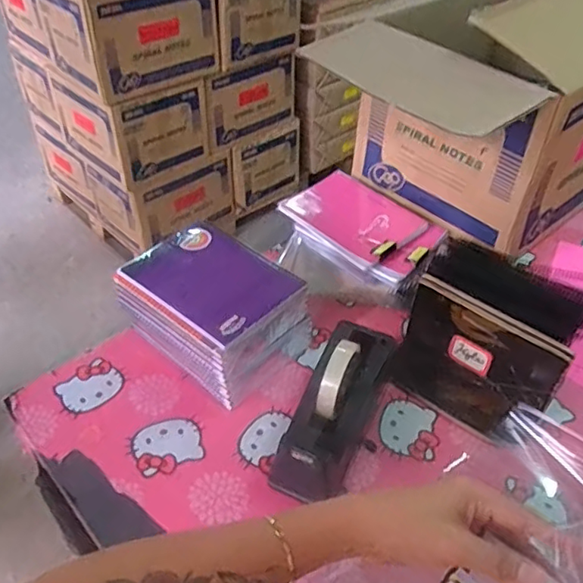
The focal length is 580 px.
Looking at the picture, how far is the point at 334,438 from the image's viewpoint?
637 mm

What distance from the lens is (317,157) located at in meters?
2.673

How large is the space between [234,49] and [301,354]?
1.573 meters

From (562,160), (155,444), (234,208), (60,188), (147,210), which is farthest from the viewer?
(60,188)

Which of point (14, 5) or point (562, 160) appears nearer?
point (562, 160)

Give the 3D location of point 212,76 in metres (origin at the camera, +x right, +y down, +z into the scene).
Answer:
(-0.278, -0.758, 2.042)

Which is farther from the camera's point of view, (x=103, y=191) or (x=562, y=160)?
(x=103, y=191)

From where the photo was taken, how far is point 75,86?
6.725 ft

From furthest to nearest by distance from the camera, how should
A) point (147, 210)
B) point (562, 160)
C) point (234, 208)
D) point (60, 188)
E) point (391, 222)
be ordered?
1. point (60, 188)
2. point (234, 208)
3. point (147, 210)
4. point (391, 222)
5. point (562, 160)

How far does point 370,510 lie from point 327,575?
0.228 meters

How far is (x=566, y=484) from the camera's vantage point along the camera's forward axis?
67.9cm

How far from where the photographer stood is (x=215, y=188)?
2.340 metres

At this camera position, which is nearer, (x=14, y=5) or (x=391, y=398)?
(x=391, y=398)

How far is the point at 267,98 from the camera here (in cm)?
230.1

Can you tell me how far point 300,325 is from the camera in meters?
0.790

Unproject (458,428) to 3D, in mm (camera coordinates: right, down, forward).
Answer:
(210, 172, 729)

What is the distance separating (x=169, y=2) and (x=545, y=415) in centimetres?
167.3

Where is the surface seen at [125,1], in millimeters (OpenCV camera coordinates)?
(-493, -860, 1720)

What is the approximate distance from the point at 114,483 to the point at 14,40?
7.718ft

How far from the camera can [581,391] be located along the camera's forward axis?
0.768 metres

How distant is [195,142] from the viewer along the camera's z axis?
2149 mm

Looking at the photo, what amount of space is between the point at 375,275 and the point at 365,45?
0.359m

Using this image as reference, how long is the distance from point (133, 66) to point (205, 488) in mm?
1531
